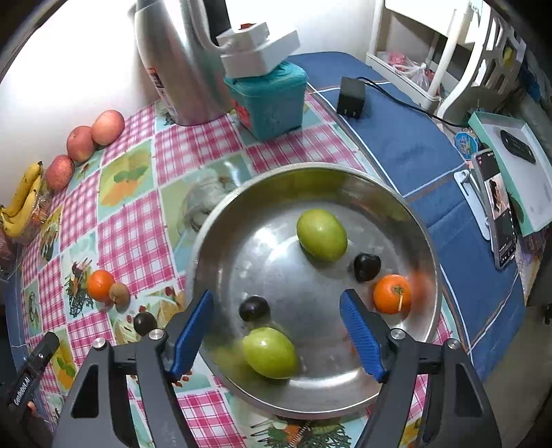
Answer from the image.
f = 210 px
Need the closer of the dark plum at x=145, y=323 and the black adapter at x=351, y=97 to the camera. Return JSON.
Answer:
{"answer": "dark plum"}
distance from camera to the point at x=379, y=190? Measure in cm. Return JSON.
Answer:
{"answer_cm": 18.5}
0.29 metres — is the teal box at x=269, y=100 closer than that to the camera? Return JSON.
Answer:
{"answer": true}
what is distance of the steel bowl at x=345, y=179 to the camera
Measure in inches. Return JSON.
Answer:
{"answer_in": 7.7}
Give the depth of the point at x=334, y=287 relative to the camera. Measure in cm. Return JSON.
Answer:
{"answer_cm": 19.0}
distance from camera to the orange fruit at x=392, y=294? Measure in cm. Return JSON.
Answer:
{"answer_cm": 15.5}
